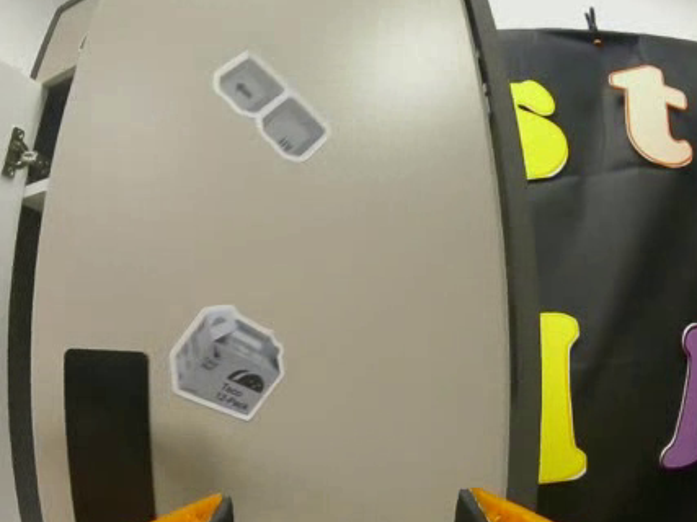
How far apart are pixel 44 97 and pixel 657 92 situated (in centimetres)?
98.6

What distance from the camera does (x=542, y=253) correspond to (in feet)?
2.434

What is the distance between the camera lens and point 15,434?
0.417 m

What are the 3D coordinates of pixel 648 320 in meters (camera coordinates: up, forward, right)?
(-0.089, 0.683, 0.488)

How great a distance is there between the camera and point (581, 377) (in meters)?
0.693

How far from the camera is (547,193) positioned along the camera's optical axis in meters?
0.755

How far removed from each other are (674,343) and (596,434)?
0.716ft

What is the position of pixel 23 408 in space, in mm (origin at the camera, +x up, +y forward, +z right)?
(-173, 438, -364)

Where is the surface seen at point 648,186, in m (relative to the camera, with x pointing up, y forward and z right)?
(0.166, 0.715, 0.511)

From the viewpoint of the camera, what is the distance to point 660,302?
0.683m

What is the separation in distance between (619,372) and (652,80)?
627mm

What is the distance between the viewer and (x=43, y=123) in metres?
0.482

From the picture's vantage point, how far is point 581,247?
72.9cm

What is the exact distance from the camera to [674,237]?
2.271 feet

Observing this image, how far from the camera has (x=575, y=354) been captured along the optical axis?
702 millimetres
